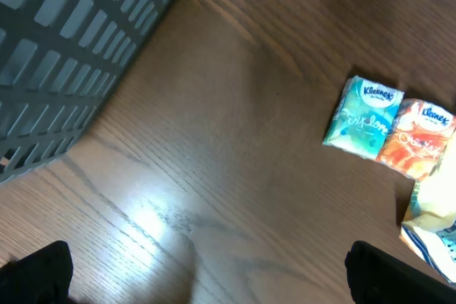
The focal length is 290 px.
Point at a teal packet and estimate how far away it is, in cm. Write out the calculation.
Location: (371, 101)
Edge pixels: (351, 152), (375, 83)
Size in the image = sqrt((375 - 351)^2 + (152 - 83)^2) = 73 px
Actual size: about 7.2 cm
Depth = focal length * actual size / size in the image = 290 * 7.2 / 73 = 28.6 cm
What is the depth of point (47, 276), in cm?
8.3
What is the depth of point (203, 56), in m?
0.317
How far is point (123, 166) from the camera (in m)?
0.336
